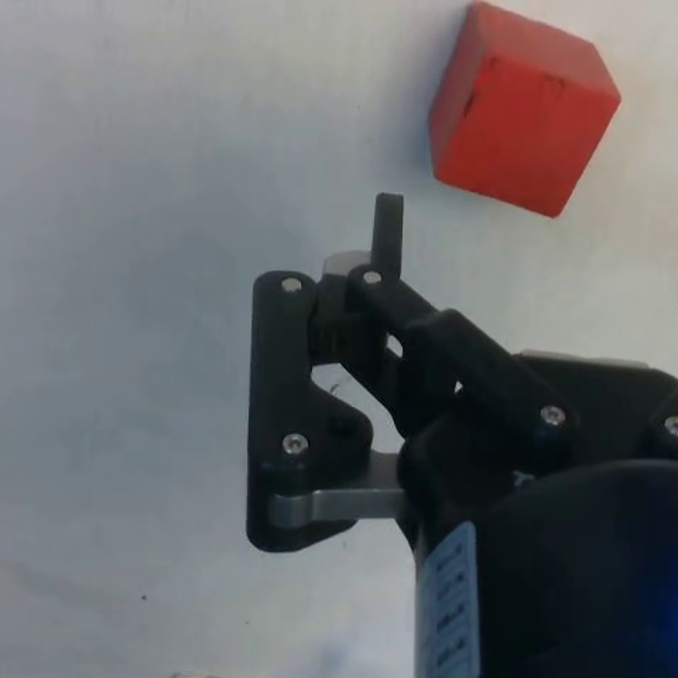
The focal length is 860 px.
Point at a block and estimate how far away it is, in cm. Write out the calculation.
Pixel: (524, 105)
Edge pixels: (490, 196), (554, 27)
Apparent size = √((554 − 490)² + (196 − 27)²) = 181 px
Real size ≈ 6.6 cm
Depth = focal length × real size ÷ apparent size = 860 × 6.6 ÷ 181 = 31.4 cm
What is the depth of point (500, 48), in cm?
27.9
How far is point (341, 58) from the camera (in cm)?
32.4
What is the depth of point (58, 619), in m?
0.543
